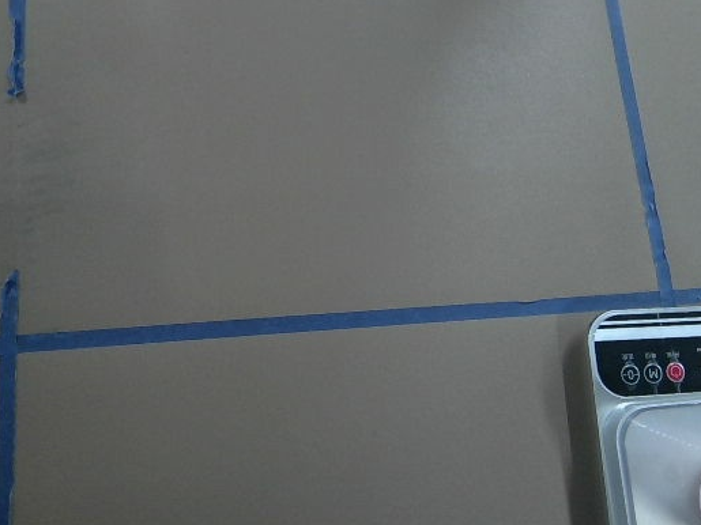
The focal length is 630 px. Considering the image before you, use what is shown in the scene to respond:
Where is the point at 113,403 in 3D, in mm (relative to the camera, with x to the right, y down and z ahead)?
(-133, 79, 363)

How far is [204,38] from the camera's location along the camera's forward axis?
40.7cm

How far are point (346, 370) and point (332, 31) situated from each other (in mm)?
221

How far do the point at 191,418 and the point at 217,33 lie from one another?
9.48 inches

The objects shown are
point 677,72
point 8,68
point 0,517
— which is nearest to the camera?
point 0,517

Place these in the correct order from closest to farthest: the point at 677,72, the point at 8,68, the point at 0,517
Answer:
1. the point at 0,517
2. the point at 8,68
3. the point at 677,72

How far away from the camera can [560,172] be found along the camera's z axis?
1.364 feet

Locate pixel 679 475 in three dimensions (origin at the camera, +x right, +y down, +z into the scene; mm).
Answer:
(184, 119, 352)

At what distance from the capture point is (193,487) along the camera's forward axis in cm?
35.9

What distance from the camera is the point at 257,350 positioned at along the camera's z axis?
376 mm

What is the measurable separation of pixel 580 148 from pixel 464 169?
0.082 m

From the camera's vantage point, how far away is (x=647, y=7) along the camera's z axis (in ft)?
1.455

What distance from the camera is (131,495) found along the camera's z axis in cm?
35.5

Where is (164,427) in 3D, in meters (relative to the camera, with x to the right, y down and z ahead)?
(-0.105, 0.093, 0.363)

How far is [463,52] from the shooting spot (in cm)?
42.4

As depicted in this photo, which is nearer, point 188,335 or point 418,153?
point 188,335

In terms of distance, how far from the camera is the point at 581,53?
0.432 meters

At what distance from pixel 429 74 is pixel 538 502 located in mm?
278

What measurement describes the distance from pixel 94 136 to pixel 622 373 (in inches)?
13.73

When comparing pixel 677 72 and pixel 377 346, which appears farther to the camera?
pixel 677 72

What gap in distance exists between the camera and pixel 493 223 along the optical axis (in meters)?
0.405

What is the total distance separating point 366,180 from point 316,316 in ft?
0.302

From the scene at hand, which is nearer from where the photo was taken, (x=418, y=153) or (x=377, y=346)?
(x=377, y=346)
